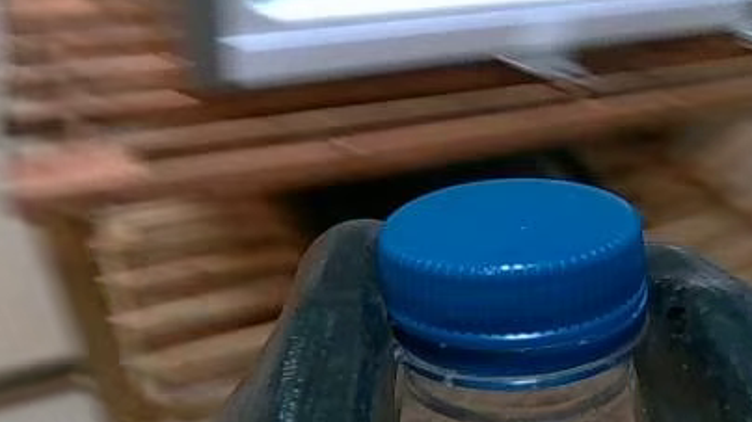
1. How much is the width of the ribbed blue screw cap, in centimeters?
Around 2.7 centimeters.
2. Camera distance of the ribbed blue screw cap, in centimeters?
Around 7.0 centimeters.
